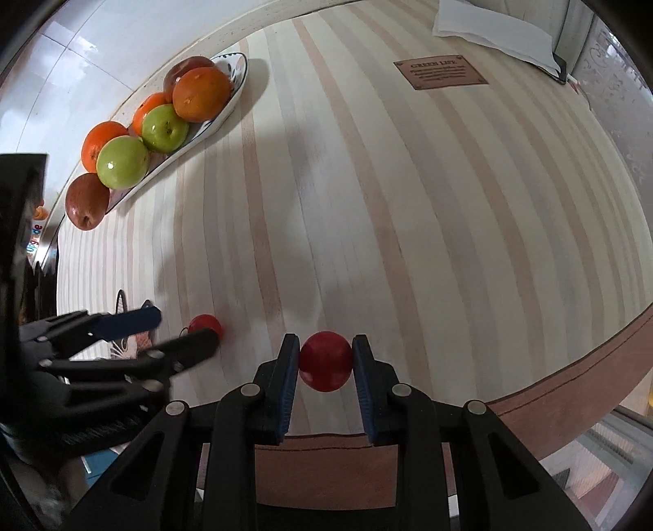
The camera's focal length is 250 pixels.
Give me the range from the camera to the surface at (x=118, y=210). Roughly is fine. 25 cm
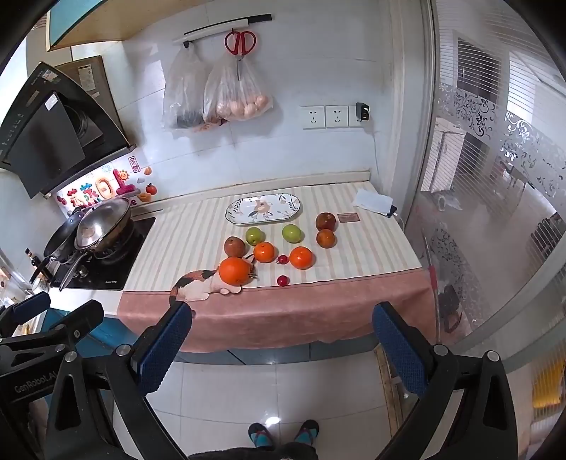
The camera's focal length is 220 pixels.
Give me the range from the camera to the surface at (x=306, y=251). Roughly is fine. 60 cm
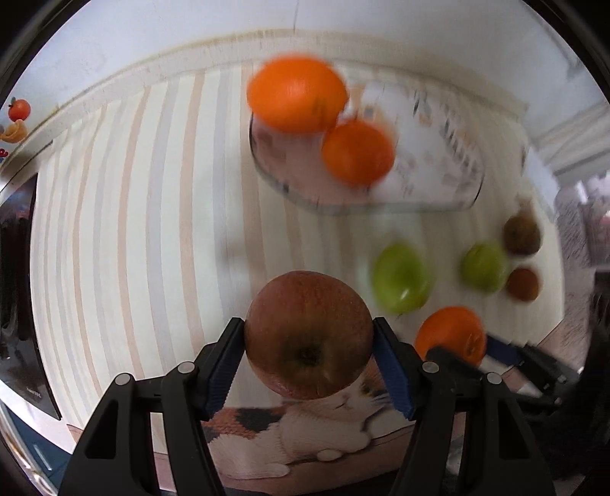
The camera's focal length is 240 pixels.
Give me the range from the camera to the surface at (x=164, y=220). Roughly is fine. 20 cm
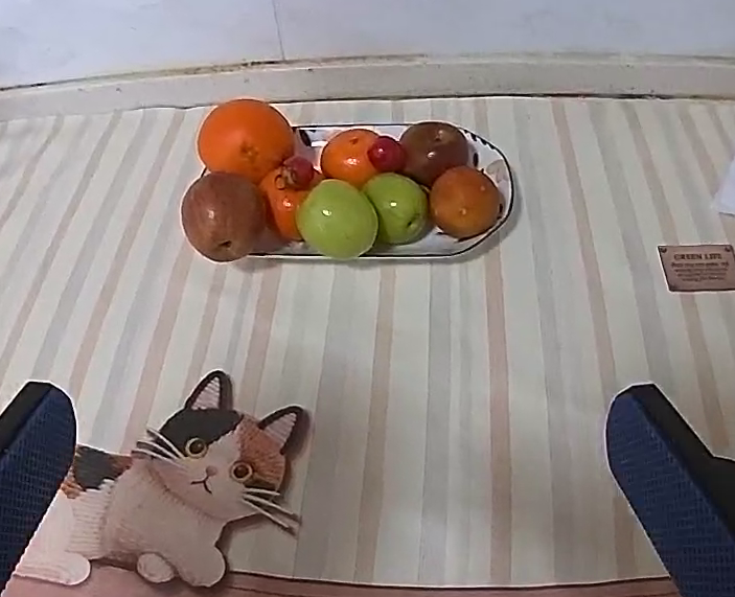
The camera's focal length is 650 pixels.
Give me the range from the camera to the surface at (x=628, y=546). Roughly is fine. 38 cm
